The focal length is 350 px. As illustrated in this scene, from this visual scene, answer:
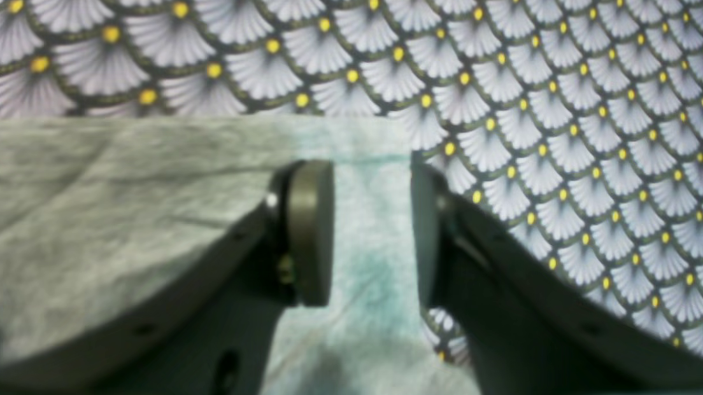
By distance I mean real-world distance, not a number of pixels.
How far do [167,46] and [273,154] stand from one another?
0.060 metres

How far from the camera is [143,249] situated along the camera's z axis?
0.136m

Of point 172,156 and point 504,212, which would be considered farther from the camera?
point 504,212

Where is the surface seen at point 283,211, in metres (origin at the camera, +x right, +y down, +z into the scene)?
(-0.016, 0.004, 0.086)

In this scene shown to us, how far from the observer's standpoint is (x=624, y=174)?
7.83 inches

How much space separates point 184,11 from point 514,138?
0.544 ft

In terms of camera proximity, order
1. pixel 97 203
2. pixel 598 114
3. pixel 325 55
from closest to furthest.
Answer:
pixel 97 203 < pixel 325 55 < pixel 598 114

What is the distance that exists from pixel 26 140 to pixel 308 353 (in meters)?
0.134

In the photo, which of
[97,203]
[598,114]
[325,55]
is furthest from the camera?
[598,114]

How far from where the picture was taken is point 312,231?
0.086 meters

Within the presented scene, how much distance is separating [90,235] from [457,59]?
18.0cm

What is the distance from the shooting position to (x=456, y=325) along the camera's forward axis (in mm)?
162

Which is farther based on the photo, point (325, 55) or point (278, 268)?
point (325, 55)

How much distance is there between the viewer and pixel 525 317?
62 millimetres

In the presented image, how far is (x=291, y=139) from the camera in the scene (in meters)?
0.155

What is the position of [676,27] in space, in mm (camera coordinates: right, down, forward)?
(219, -115, 224)

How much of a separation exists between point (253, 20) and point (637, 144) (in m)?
0.227

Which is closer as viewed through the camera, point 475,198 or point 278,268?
point 278,268

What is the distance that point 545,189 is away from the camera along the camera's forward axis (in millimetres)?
184

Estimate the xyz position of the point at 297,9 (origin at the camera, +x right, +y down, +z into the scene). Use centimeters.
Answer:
(-2.5, -8.6, 16.4)

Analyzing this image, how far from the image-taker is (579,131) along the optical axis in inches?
7.65

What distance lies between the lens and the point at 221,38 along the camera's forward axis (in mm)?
154

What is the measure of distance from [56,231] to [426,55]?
17.3 cm
